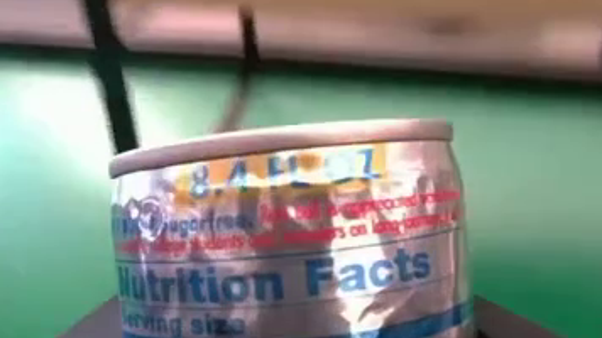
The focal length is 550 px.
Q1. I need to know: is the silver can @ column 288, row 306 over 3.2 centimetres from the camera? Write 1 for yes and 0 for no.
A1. 1

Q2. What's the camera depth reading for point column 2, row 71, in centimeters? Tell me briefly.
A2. Somewhere near 41.3 centimetres.

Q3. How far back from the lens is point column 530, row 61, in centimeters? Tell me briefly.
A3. Depth: 38.3 centimetres.

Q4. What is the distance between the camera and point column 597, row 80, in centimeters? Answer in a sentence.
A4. Its depth is about 38.2 centimetres.

